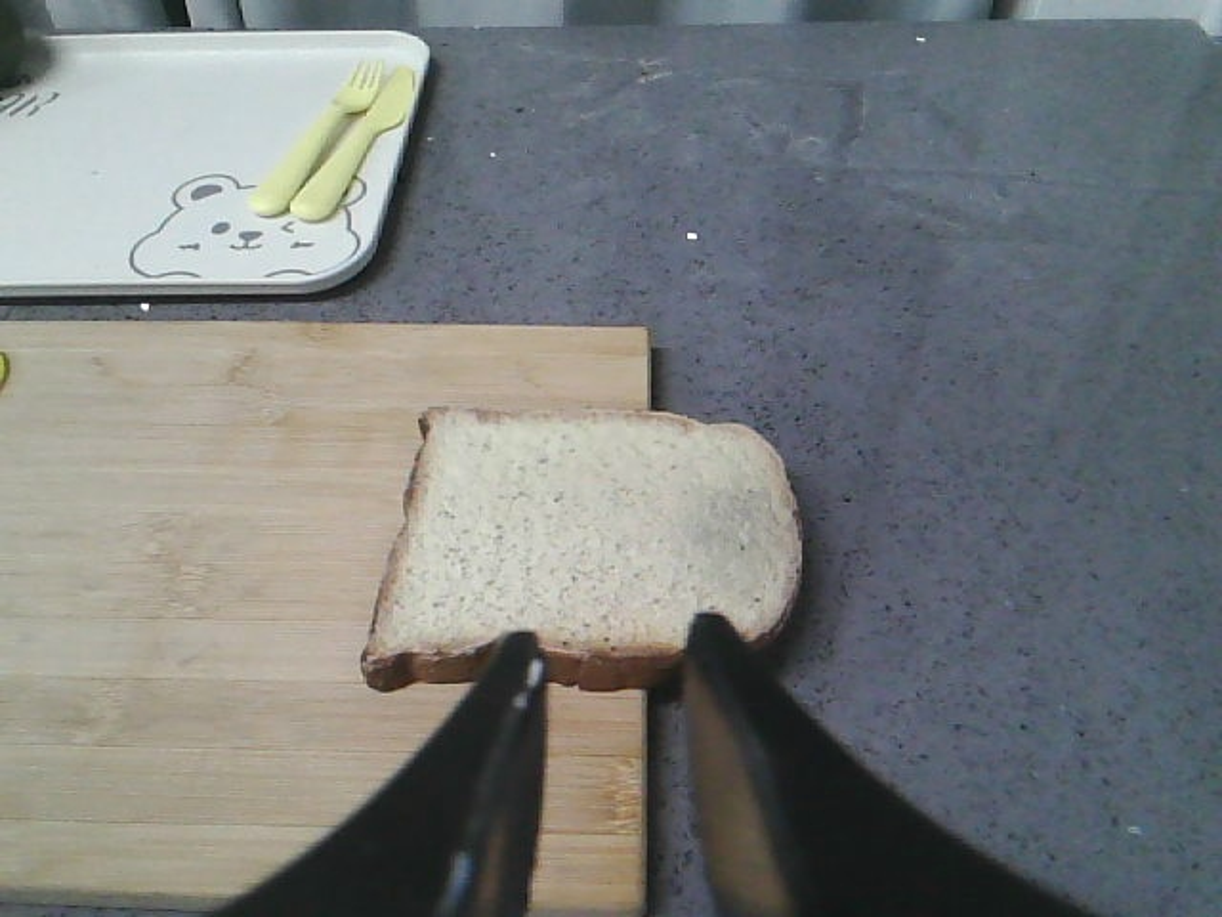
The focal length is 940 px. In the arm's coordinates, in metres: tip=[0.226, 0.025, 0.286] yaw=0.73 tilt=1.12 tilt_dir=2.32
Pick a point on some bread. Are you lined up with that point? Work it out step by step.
Bread: at (587, 530)
Where the gripper would land if it went straight down: below the picture
Error right in the picture ≈ -0.018 m
Error up in the picture ≈ 0.141 m
Picture right, in the arm's axes = (cos(yaw), sin(yaw)) = (cos(0.73), sin(0.73)) = (0.745, 0.667)
Picture up, in the arm's axes = (-sin(yaw), cos(yaw)) = (-0.667, 0.745)
Move = error right × picture right + error up × picture up = -0.018 × (0.745, 0.667) + 0.141 × (-0.667, 0.745) = (-0.107, 0.093) m
Target = tip + move = (0.226, 0.025) + (-0.107, 0.093) = (0.119, 0.118) m
Length of the move = √((-0.107)² + 0.093²) = 0.142 m
Lined up (within 0.02 m)? 0.142 ≥ 0.02, so no
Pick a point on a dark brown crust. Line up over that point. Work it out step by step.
Dark brown crust: at (617, 669)
Where the gripper would land if it went straight down: below the picture
Error right in the picture ≈ -0.009 m
Error up in the picture ≈ 0.091 m
Picture right, in the arm's axes = (cos(yaw), sin(yaw)) = (cos(0.73), sin(0.73)) = (0.745, 0.667)
Picture up, in the arm's axes = (-sin(yaw), cos(yaw)) = (-0.667, 0.745)
Move = error right × picture right + error up × picture up = -0.009 × (0.745, 0.667) + 0.091 × (-0.667, 0.745) = (-0.067, 0.062) m
Target = tip + move = (0.226, 0.025) + (-0.067, 0.062) = (0.159, 0.087) m
Length of the move = √((-0.067)² + 0.062²) = 0.091 m
Lined up before the move (within 0.02 m)? 0.091 ≥ 0.02, so no
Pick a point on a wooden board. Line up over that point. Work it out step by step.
Wooden board: at (205, 472)
Where the gripper would land if it went straight down: below the picture
Error right in the picture ≈ -0.165 m
Error up in the picture ≈ 0.184 m
Picture right, in the arm's axes = (cos(yaw), sin(yaw)) = (cos(0.73), sin(0.73)) = (0.745, 0.667)
Picture up, in the arm's axes = (-sin(yaw), cos(yaw)) = (-0.667, 0.745)
Move = error right × picture right + error up × picture up = -0.165 × (0.745, 0.667) + 0.184 × (-0.667, 0.745) = (-0.246, 0.027) m
Target = tip + move = (0.226, 0.025) + (-0.246, 0.027) = (-0.020, 0.052) m
Length of the move = √((-0.246)² + 0.027²) = 0.247 m
Lined up before the move (within 0.02 m)? 0.247 ≥ 0.02, so no
